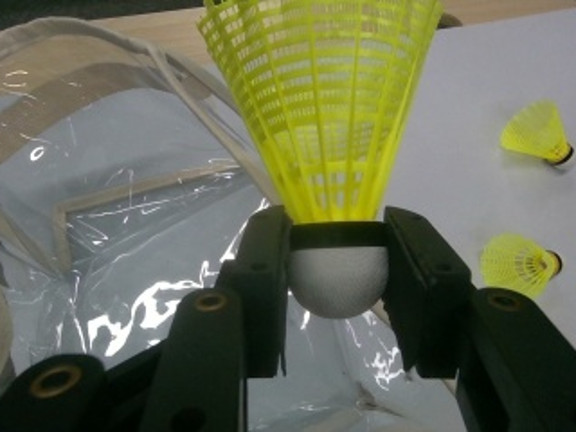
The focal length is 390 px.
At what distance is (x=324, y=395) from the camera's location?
1.047 feet

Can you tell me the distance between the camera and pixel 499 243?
368 mm

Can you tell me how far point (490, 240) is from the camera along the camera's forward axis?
0.398 meters

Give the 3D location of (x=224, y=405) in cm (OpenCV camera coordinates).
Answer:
(-0.8, 2.4, 5.0)

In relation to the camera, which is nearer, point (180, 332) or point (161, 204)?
point (180, 332)

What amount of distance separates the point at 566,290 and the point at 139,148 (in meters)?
0.447

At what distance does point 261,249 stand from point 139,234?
28.4 cm

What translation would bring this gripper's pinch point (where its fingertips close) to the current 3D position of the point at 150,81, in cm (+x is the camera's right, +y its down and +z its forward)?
(-10.2, -9.5, 14.3)

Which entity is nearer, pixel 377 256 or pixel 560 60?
pixel 377 256

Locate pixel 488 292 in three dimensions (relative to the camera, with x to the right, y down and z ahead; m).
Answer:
(0.038, 0.014, 0.072)

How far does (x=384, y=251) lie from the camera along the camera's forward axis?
96mm

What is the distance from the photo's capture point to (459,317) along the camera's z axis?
0.075 m

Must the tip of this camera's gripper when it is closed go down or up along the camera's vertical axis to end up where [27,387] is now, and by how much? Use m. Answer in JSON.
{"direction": "down", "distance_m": 0.017}

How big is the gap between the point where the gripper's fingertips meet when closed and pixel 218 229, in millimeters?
252

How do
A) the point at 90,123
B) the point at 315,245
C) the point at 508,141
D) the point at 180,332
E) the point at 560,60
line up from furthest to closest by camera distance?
the point at 560,60
the point at 508,141
the point at 90,123
the point at 315,245
the point at 180,332

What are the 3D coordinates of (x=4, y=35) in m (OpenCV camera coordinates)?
(-0.163, -0.104, 0.227)

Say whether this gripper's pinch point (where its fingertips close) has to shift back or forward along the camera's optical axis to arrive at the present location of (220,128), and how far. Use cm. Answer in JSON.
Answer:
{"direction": "forward", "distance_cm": 6.1}

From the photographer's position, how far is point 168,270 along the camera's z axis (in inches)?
13.24

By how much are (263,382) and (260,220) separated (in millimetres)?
253

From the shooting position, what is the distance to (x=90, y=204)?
1.116 feet

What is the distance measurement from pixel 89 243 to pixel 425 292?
322mm

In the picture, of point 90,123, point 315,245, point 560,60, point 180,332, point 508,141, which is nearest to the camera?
point 180,332

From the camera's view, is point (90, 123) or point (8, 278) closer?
point (8, 278)

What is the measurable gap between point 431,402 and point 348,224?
0.306 meters

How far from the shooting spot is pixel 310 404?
1.035ft

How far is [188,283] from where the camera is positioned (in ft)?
1.099

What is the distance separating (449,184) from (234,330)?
1.305 ft
